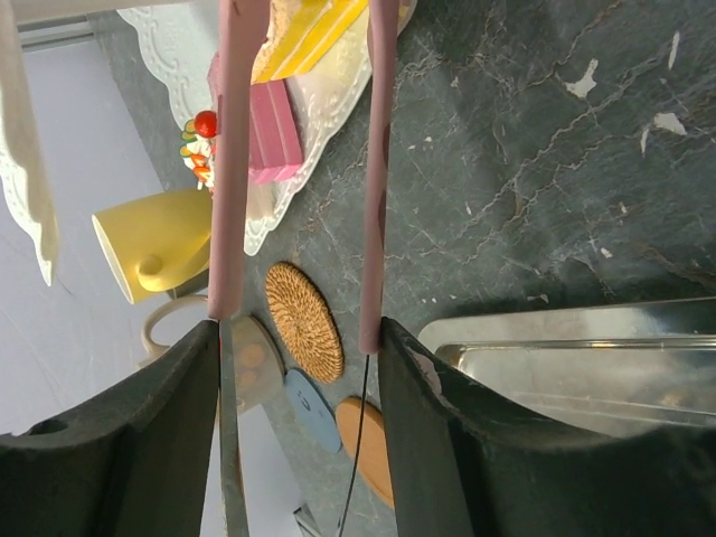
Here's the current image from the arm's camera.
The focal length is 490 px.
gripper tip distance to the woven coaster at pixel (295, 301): 21 centimeters
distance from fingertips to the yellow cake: 12 centimeters
